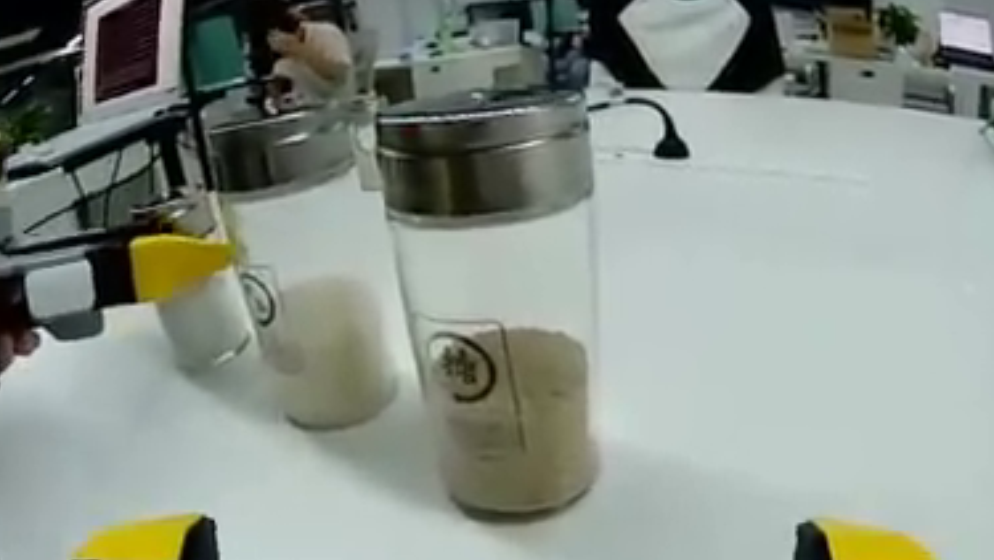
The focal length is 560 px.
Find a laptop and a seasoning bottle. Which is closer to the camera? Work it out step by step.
Laptop: pixel (131, 25), depth ≈ 67.8 cm
Seasoning bottle: pixel (486, 171), depth ≈ 11.7 cm
Depths: 11.7 < 67.8
Closer: seasoning bottle
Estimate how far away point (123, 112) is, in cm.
71.3
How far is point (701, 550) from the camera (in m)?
0.14
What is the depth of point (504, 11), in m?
5.25
